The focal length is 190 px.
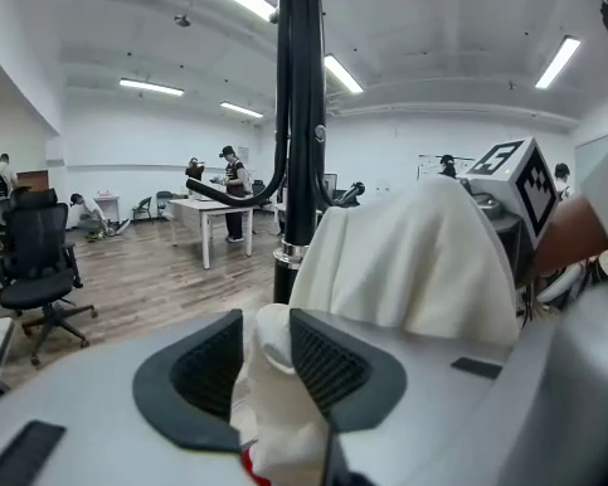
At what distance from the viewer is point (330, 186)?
243.9 centimetres

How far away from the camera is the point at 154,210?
12.364ft

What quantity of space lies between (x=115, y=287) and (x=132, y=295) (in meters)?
0.28

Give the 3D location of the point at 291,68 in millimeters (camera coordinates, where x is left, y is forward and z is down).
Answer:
(5, 136, -163)

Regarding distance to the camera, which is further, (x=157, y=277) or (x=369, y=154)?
(x=369, y=154)

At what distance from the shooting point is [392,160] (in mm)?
3908

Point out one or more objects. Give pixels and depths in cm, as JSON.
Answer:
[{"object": "white desk", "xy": [204, 212], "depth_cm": 185.9}, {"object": "walls", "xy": [140, 139], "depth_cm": 295.2}]

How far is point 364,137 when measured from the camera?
161.71 inches

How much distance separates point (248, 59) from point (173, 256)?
375.2 centimetres

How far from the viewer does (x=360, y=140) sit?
13.692ft

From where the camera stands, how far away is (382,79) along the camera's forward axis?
3308 millimetres

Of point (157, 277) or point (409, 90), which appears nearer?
point (157, 277)

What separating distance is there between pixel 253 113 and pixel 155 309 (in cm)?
467.7

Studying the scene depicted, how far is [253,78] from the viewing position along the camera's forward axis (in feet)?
10.28

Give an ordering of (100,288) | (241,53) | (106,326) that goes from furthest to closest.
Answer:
1. (241,53)
2. (100,288)
3. (106,326)

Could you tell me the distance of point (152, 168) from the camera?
11.285 feet

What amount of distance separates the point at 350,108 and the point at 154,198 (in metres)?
5.18

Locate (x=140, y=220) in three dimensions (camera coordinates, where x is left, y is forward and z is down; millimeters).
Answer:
(3960, 3553, -457)
